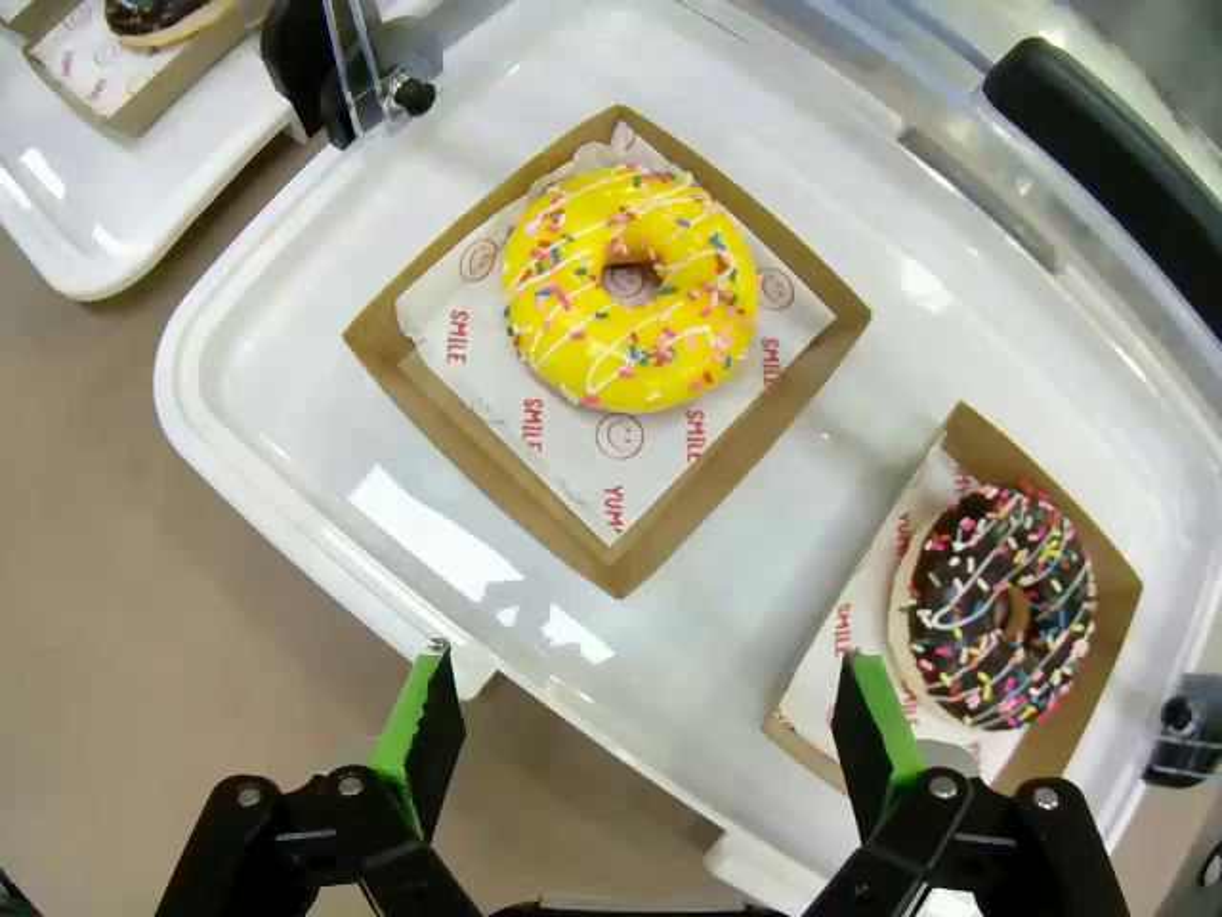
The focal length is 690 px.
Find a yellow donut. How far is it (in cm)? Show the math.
Pixel: (613, 354)
Edge pixels: (503, 289), (757, 289)
Size in pixels = 757 - 503 = 254 px
Real size ≈ 8.9 cm
Distance = focal length * real size / size in pixels = 690 * 8.9 / 254 = 24.2 cm
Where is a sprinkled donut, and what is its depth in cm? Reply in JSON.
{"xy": [990, 619], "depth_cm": 21.4}
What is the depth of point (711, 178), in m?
0.244
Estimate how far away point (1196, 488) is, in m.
0.273
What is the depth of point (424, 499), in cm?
23.9
